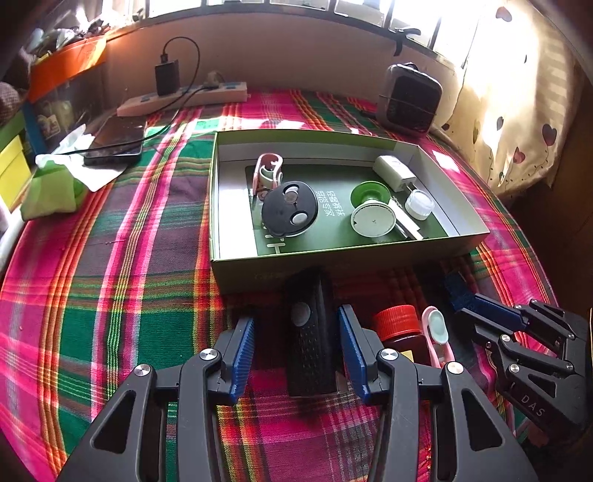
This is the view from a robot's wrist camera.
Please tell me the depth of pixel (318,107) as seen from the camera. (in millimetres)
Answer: 365 mm
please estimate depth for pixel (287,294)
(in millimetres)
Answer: 124 mm
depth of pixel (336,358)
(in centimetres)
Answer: 10.1 cm
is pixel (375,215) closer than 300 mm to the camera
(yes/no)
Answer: Yes
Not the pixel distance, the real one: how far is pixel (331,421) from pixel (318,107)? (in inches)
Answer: 17.7 in
